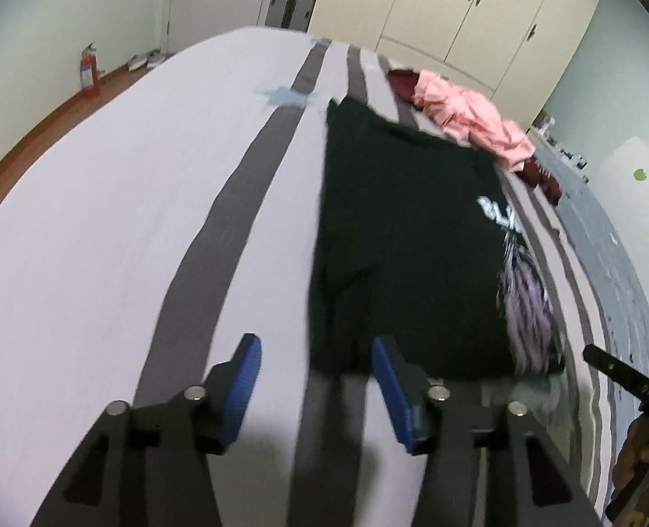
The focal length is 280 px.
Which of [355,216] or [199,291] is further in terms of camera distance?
[355,216]

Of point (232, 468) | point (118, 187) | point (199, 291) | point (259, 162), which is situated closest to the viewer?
point (232, 468)

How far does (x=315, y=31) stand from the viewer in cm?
110.6

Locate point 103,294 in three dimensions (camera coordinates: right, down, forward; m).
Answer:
(-0.146, 0.021, 0.139)

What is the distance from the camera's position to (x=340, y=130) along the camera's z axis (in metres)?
0.31

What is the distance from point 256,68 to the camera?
0.41 meters

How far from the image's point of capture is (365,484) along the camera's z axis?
0.12 meters

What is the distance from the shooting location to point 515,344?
19.5cm

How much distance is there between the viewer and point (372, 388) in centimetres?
15.5

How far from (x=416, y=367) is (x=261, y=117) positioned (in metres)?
0.32

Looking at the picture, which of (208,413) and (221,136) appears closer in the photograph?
(208,413)

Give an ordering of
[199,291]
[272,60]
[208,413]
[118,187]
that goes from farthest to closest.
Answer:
[272,60]
[118,187]
[199,291]
[208,413]

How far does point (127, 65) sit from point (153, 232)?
2.26 m

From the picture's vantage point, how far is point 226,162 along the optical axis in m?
0.24

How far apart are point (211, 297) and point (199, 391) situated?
3.89 inches

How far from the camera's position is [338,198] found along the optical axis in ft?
0.76

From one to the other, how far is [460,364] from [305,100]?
1.263 feet

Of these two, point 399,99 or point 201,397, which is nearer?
point 201,397

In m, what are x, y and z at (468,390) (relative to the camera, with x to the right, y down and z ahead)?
(0.107, 0.094, 0.169)

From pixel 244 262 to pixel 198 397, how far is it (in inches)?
4.84

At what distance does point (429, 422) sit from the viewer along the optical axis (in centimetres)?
6.4

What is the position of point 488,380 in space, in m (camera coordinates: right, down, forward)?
(0.130, 0.092, 0.177)

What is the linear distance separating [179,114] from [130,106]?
97 millimetres
